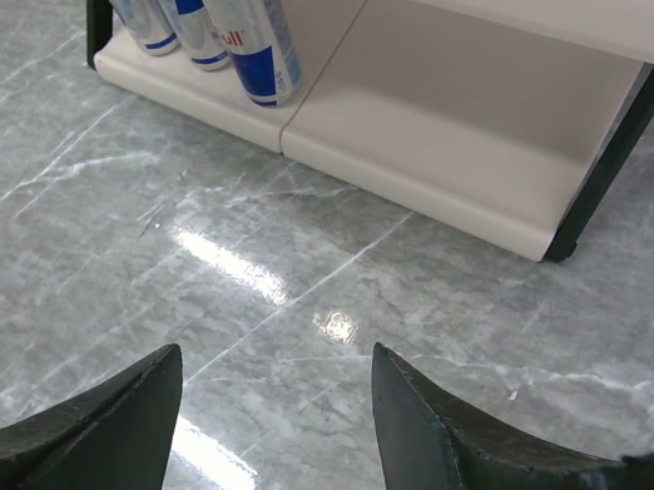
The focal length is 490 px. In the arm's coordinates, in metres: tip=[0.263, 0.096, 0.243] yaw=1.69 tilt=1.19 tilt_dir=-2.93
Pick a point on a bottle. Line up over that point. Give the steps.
Bottle: at (252, 24)
Where the gripper would land: (360, 415)
Error right in the image ≈ -0.054 m
Error up in the image ≈ 0.261 m
Image right, in the arm's axes = (cos(yaw), sin(yaw)) = (cos(1.69), sin(1.69)) = (-0.119, 0.993)
Image up, in the arm's axes = (-sin(yaw), cos(yaw)) = (-0.993, -0.119)
Move = error right × image right + error up × image up = -0.054 × (-0.119, 0.993) + 0.261 × (-0.993, -0.119) = (-0.253, -0.085) m
New position = tip + move = (0.263, 0.096) + (-0.253, -0.085) = (0.010, 0.011) m
Distance to move = √((-0.253)² + (-0.085)²) = 0.267 m
Lined up already (within 0.02 m)? 0.267 ≥ 0.02, so no
